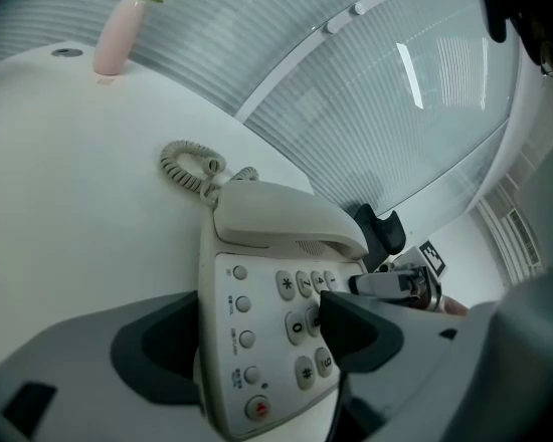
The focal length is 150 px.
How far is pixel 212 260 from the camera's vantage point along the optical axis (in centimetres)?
8.0

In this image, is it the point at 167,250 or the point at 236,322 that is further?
the point at 167,250

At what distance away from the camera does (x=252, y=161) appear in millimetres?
278

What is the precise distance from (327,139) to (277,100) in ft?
0.714

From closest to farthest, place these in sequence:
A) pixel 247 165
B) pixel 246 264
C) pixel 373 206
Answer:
pixel 246 264
pixel 247 165
pixel 373 206

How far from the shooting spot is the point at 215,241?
8.7 cm

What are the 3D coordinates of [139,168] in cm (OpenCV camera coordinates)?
(-13.0, -5.2, 10.8)

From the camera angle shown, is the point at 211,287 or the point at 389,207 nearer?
the point at 211,287

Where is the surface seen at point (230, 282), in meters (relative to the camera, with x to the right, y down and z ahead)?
(-0.025, 0.034, 0.078)

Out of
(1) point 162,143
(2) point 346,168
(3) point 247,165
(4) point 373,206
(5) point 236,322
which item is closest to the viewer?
(5) point 236,322

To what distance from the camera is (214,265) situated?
79 mm

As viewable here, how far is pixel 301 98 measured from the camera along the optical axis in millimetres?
358

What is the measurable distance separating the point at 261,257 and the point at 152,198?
4.35 inches

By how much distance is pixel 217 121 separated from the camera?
25.8 cm

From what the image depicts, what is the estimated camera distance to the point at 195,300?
2.72 inches

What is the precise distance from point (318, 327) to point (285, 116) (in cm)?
48.9

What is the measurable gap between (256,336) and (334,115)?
0.554 m

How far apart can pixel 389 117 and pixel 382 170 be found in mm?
279

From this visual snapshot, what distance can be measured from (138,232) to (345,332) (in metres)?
0.151

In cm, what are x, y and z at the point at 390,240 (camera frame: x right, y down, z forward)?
(70.7, 11.8, 82.3)

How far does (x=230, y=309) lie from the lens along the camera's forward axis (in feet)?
0.225

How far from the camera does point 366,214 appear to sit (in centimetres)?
82.0

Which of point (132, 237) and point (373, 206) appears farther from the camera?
point (373, 206)
